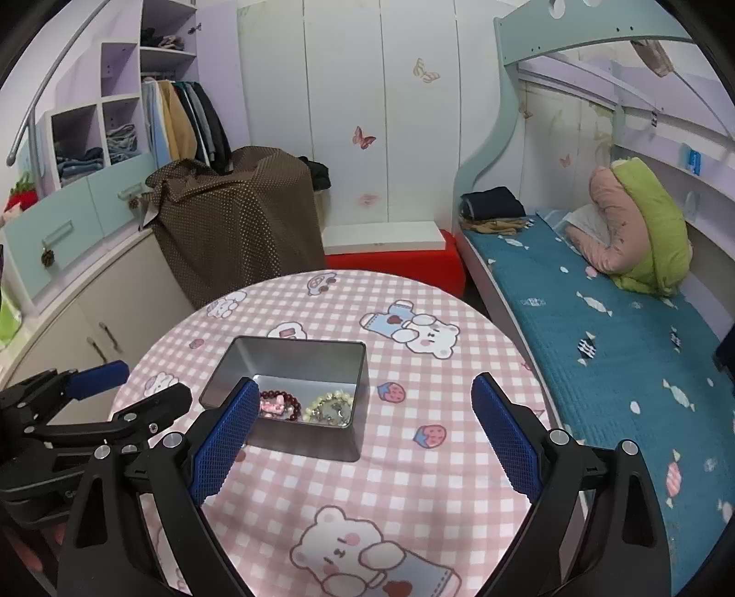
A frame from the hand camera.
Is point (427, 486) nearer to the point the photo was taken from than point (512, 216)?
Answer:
yes
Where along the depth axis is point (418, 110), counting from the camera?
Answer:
1223 millimetres
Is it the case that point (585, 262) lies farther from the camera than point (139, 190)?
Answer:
yes
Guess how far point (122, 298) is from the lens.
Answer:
695 millimetres
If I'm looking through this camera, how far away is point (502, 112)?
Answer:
1145 millimetres
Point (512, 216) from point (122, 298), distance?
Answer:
1722 millimetres
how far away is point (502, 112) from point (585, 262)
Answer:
906 millimetres
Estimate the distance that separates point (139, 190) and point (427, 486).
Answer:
1254 millimetres
